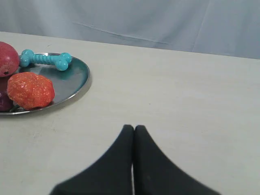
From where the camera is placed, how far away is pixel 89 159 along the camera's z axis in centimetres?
30.7

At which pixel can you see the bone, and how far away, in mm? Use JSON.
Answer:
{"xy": [45, 59], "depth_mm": 513}

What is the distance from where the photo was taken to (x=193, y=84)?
0.490 metres

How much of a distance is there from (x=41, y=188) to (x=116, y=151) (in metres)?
0.241

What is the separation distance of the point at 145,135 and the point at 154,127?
271 mm

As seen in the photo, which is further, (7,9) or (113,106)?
(7,9)

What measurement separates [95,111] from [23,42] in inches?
17.47

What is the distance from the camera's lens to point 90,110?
400mm

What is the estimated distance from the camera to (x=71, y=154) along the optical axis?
1.029 ft

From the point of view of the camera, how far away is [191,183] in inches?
2.45

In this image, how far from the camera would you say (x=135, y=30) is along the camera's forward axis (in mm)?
1006

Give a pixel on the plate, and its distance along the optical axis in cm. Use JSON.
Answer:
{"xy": [79, 79], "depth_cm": 47.5}

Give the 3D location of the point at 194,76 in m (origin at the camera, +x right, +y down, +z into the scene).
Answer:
(0.169, -0.034, 0.522)

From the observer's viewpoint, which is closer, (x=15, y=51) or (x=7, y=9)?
(x=15, y=51)

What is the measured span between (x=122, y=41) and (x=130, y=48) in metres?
0.398

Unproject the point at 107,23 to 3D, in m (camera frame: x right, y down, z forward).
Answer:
(-0.106, -0.323, 0.987)

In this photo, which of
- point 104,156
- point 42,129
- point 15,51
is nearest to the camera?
point 104,156

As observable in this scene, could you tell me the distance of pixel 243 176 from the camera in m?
0.290

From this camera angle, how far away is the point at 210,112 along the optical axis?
1.325ft
